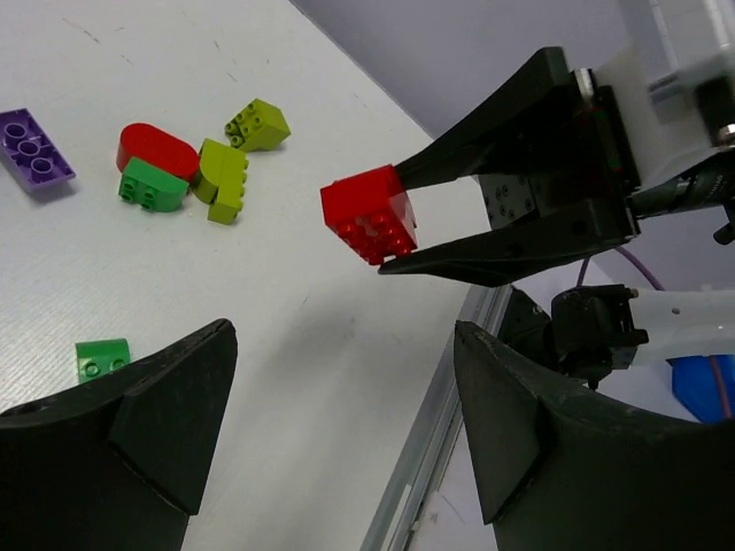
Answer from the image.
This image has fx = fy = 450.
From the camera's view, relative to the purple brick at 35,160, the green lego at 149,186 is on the right.
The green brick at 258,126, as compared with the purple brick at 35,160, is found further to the right in the image.
